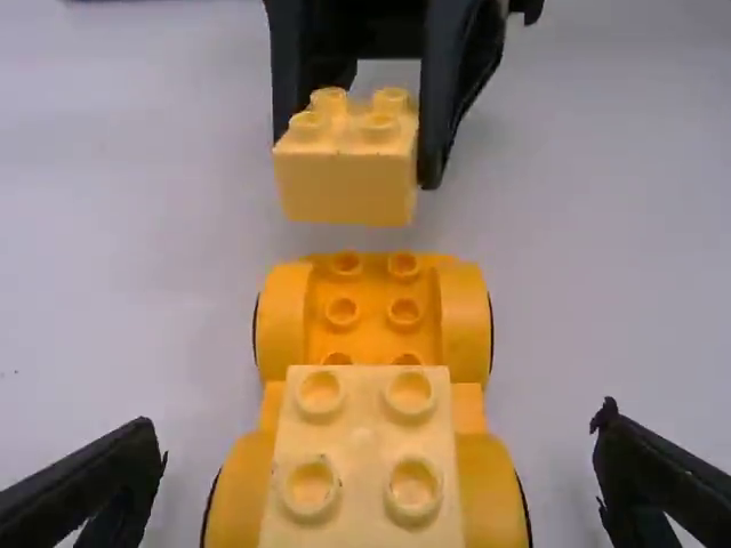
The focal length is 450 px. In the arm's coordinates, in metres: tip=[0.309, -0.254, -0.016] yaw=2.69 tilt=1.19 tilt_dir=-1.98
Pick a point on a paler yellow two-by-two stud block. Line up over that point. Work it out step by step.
Paler yellow two-by-two stud block: pixel (364, 458)
Where the gripper would land: (377, 440)
Offset right in the picture ~ -0.001 m
Offset up in the picture ~ -0.009 m
Picture right, in the arm's axes = (cos(yaw), sin(yaw)) = (cos(2.69), sin(2.69)) = (-0.900, 0.436)
Picture up, in the arm's axes = (-sin(yaw), cos(yaw)) = (-0.436, -0.900)
Move = offset right * picture right + offset up * picture up = -0.001 * (-0.900, 0.436) + (-0.009) * (-0.436, -0.900) = (0.005, 0.008) m
Target = tip + move = (0.309, -0.254) + (0.005, 0.008) = (0.314, -0.246) m
Distance to move = sqrt(0.005**2 + 0.008**2) = 0.009 m
Lined up before moving (within 0.02 m)? 0.009 < 0.02, so yes
